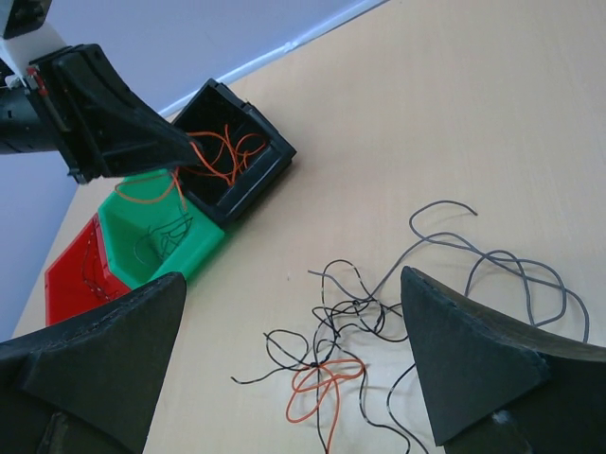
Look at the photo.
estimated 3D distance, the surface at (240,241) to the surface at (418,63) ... 276 mm
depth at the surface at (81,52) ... 280 mm
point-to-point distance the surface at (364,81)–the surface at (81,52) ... 286 mm
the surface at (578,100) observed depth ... 282 mm
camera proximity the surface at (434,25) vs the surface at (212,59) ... the surface at (434,25)
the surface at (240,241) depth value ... 434 mm
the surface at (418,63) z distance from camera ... 397 mm
